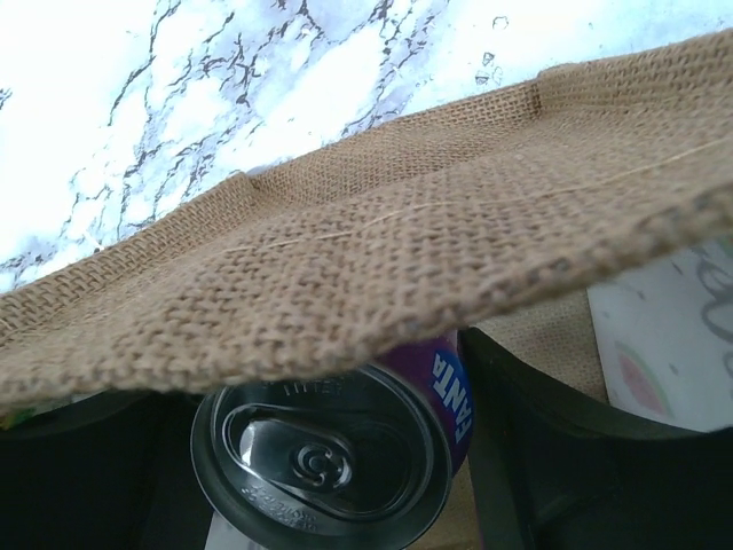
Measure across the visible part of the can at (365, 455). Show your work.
Physical size: about 6.0 cm
Endpoints: (205, 494), (471, 430)
Size in pixels = sqrt((471 - 205)^2 + (494 - 430)^2) = 274 px
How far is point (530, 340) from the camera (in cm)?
19.8
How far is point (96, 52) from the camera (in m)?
0.184
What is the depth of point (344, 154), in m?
0.176
